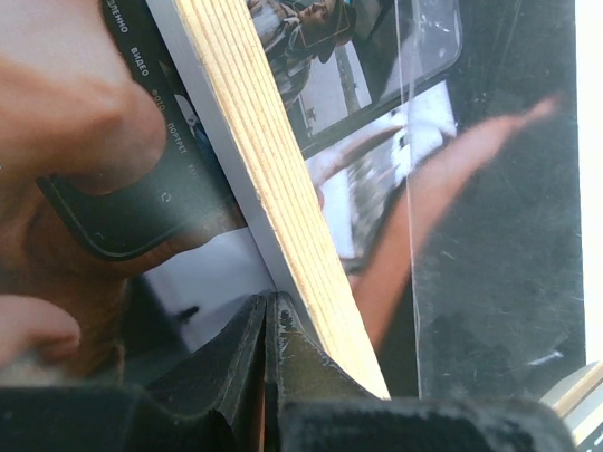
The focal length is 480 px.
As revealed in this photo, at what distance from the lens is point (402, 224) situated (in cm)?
17.3

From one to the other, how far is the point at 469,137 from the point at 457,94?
18 millimetres

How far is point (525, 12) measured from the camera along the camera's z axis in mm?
171

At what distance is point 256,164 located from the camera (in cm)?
13.1

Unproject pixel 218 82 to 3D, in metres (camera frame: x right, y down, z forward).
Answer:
(-0.021, -0.036, 0.120)

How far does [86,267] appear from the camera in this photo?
12.5 cm

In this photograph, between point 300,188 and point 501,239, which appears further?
point 501,239

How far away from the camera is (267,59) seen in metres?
0.131

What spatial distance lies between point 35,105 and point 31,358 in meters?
0.066

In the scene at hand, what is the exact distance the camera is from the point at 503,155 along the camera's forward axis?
0.187m

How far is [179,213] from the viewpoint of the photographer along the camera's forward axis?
133 millimetres

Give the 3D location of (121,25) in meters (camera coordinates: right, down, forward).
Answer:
(-0.043, -0.048, 0.113)

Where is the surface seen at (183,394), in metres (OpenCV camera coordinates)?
(-0.018, 0.026, 0.073)

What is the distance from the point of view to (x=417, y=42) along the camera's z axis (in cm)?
15.3

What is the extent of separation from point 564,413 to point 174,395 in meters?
0.265

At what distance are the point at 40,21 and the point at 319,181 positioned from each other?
3.35 inches

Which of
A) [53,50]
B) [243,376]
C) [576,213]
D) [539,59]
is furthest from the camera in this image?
[576,213]

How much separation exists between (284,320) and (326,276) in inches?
1.59

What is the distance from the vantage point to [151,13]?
4.53 inches

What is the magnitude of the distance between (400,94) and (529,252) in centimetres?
10.4

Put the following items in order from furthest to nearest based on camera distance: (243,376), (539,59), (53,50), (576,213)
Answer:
1. (576,213)
2. (539,59)
3. (53,50)
4. (243,376)

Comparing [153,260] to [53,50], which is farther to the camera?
[153,260]

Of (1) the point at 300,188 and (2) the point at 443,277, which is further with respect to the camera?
(2) the point at 443,277
